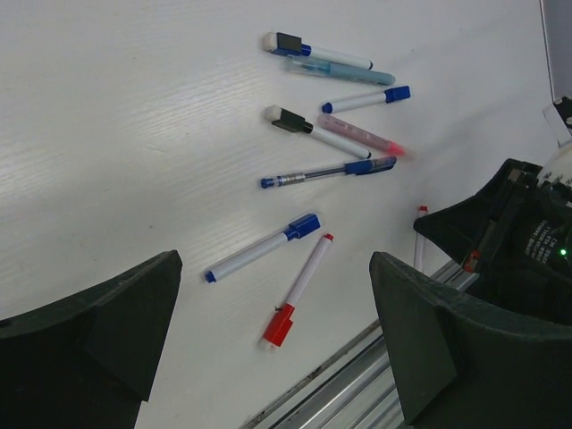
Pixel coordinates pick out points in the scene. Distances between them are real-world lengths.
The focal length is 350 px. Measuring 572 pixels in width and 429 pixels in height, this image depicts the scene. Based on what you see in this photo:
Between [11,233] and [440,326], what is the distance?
0.228 metres

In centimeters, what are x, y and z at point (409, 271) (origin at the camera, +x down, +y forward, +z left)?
(1.7, 11.4, -4.0)

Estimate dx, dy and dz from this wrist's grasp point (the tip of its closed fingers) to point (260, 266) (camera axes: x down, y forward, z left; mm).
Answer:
(22, 134, 17)

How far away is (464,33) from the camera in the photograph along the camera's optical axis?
0.400 meters

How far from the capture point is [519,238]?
272 millimetres

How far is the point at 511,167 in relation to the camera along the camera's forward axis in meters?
0.281

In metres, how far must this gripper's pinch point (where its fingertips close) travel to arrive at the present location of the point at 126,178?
0.135

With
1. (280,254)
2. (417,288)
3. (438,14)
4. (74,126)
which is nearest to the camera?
(417,288)

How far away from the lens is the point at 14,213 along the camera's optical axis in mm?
199

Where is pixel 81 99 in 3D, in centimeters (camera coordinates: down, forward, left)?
(-7.3, 21.2, 12.7)

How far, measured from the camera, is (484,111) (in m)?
0.431

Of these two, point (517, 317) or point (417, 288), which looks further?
point (417, 288)

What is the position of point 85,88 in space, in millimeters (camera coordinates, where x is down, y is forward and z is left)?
(-81, 213, 125)

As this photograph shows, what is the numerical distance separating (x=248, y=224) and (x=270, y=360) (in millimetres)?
118

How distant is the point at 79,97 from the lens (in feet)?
0.693

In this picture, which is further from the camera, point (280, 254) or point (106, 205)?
point (280, 254)

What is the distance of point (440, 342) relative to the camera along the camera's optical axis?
3.29 inches

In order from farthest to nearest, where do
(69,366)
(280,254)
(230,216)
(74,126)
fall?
(280,254), (230,216), (74,126), (69,366)

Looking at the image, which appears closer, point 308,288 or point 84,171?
point 84,171

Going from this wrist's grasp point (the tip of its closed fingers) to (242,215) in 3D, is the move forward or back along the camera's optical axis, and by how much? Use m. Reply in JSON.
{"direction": "forward", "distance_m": 0.123}

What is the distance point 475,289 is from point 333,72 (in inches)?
12.90

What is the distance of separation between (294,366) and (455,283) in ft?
0.771

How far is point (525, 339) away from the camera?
0.175 feet

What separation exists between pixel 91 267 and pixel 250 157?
0.134 meters

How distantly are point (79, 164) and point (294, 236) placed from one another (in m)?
0.160

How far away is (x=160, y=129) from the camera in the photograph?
0.237m

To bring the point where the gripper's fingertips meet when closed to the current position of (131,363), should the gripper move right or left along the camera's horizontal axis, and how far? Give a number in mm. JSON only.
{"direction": "left", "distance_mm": 42}
